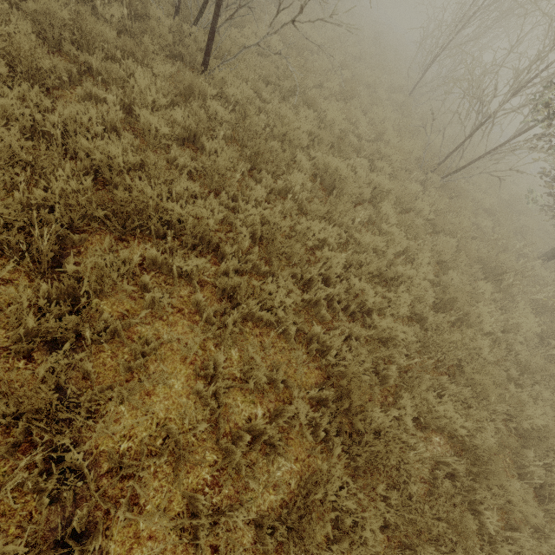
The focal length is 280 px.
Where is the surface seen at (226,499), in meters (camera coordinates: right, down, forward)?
(-0.46, 2.04, 2.54)

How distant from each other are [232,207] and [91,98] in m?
2.83

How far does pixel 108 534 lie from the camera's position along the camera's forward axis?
2.12 meters

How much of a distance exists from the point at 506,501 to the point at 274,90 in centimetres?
938

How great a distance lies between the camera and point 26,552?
6.12 feet

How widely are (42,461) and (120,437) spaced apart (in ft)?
1.75

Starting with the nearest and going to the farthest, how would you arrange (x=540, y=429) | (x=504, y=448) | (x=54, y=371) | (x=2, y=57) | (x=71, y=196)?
(x=54, y=371), (x=71, y=196), (x=2, y=57), (x=504, y=448), (x=540, y=429)

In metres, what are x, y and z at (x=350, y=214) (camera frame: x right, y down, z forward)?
(1.49, -1.28, 5.64)

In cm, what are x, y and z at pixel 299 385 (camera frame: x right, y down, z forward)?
(27, 133, 341)

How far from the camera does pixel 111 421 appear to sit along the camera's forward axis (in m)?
2.47

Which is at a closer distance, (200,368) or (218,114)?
(200,368)

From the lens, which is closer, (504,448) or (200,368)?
(200,368)

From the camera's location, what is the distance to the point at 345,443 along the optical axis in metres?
3.18

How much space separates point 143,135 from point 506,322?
782cm

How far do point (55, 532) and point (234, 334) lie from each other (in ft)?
6.51

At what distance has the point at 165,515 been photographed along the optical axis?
2176 mm

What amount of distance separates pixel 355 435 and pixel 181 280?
290 cm

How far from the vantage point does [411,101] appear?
12.8 meters

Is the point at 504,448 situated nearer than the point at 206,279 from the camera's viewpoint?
No

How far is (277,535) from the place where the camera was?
2426 millimetres

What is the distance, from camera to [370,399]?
382cm

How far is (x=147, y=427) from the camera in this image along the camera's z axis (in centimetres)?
256

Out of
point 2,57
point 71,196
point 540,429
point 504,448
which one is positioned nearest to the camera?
point 71,196
